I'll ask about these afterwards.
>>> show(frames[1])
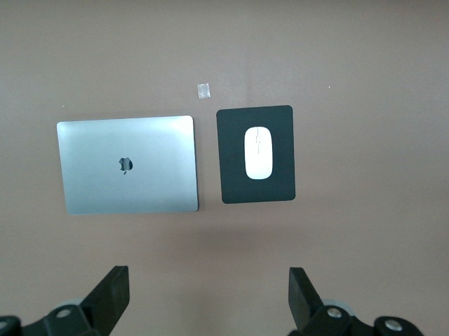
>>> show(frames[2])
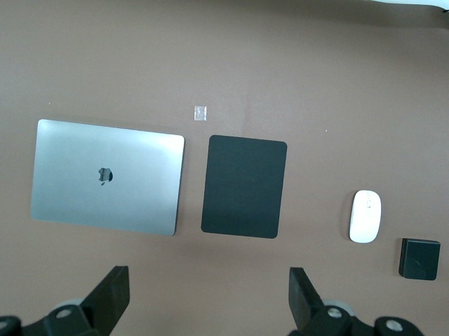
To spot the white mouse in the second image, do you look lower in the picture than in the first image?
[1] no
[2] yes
[2] yes

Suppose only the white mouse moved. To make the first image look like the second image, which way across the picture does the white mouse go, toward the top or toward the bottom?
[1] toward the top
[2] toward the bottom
[2] toward the bottom

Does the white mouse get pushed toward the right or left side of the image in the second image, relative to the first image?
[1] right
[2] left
[1] right

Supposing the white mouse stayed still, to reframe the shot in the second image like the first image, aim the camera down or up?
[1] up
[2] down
[2] down

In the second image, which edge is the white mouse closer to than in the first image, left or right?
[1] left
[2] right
[2] right

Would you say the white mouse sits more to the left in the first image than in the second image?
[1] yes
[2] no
[1] yes

